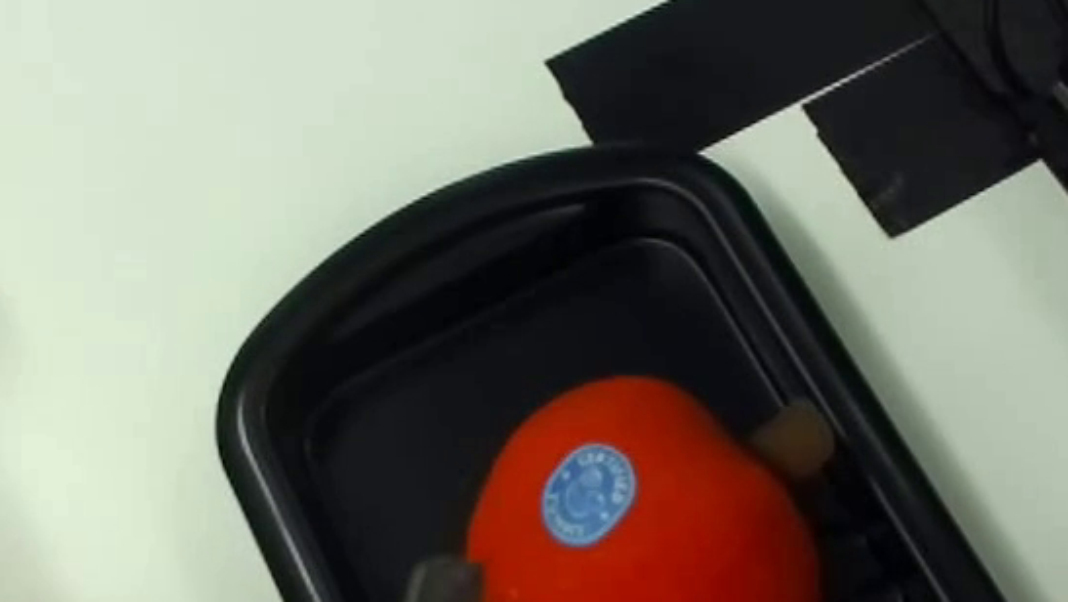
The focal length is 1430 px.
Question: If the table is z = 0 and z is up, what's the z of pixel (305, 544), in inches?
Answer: It's 1.0 in up.

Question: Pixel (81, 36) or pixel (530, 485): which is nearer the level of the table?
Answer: Pixel (81, 36) is lower.

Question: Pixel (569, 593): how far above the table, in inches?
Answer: Its height is 2.7 in.

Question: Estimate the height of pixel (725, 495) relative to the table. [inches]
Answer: It's 3.0 in up.

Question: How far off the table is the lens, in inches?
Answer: The camera is at 14.6 in.

